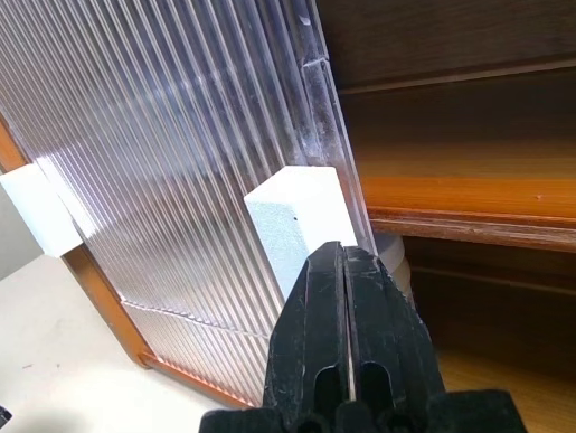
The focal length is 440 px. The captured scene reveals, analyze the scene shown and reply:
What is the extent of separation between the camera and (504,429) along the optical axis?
57 millimetres

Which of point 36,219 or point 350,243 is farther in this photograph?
point 36,219

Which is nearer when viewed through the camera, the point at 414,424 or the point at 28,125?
the point at 414,424

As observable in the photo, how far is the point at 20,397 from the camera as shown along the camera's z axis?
0.356 meters

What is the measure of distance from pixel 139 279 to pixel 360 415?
206mm

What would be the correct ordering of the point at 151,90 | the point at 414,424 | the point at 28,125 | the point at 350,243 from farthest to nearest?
the point at 28,125, the point at 151,90, the point at 350,243, the point at 414,424

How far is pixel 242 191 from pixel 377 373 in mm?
97

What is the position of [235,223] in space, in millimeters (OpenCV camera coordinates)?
(-20, 3, 169)

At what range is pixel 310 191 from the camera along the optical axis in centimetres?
11.6

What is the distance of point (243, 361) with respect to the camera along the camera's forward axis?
224mm

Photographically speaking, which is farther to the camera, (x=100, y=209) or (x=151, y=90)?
(x=100, y=209)

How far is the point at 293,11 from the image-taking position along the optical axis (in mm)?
110

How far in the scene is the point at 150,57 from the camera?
0.150 m

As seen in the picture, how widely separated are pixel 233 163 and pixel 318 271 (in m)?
0.065

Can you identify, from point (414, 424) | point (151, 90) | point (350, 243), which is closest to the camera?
point (414, 424)

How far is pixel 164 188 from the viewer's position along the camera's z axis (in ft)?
0.611

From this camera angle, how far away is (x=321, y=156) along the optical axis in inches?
4.86

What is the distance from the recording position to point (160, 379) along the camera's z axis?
0.332 metres

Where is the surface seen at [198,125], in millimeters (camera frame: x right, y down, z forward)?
(-30, -31, 152)

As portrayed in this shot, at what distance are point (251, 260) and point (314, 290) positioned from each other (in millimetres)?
87

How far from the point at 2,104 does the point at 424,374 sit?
0.247 m

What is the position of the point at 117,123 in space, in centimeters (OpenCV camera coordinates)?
(-6.9, -3.8, 18.1)
